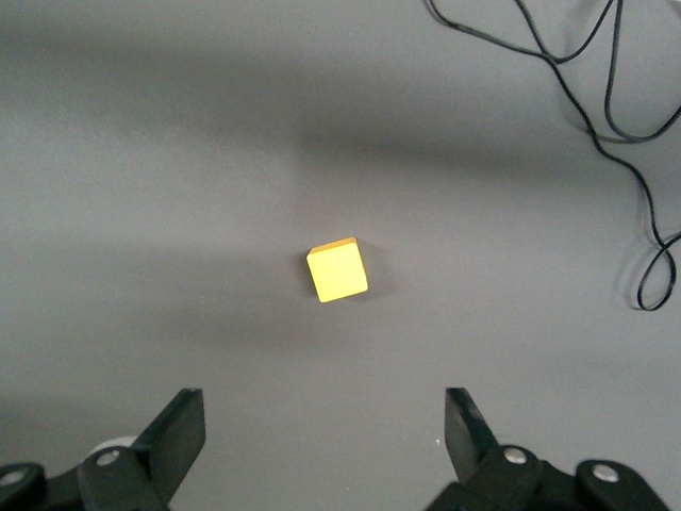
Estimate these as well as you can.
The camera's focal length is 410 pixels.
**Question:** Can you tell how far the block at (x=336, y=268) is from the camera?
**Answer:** The distance from the camera to the block at (x=336, y=268) is 404mm.

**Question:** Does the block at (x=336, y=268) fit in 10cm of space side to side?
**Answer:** yes

